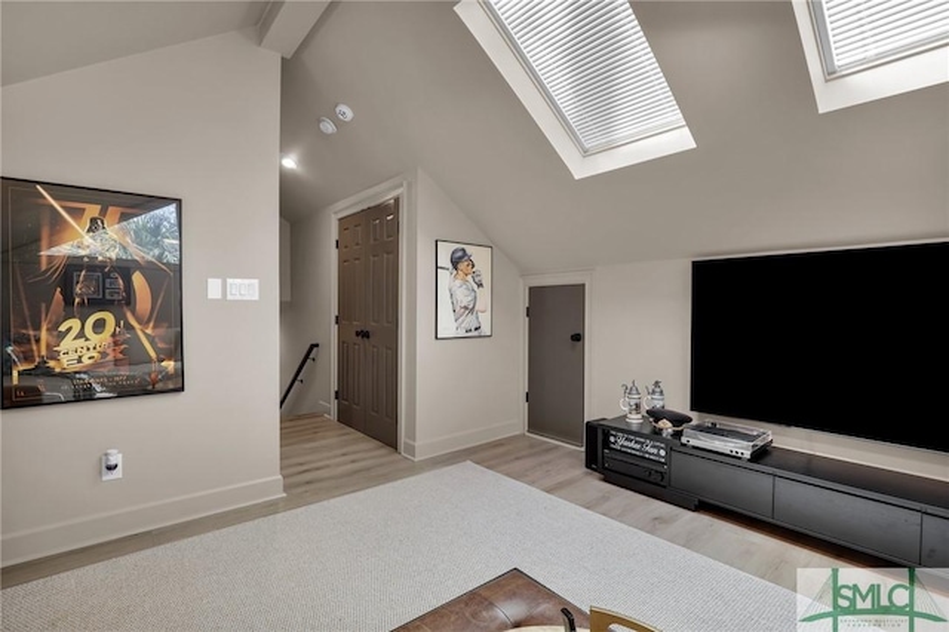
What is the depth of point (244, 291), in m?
2.77
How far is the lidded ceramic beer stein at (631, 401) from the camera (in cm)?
326.0
